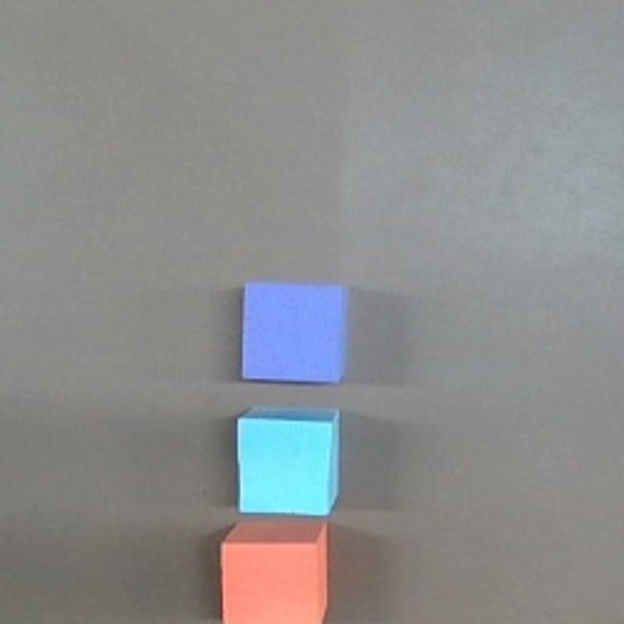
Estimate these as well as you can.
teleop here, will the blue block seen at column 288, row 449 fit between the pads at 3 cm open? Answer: no
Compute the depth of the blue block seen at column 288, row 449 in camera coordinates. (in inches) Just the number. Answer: 23.9
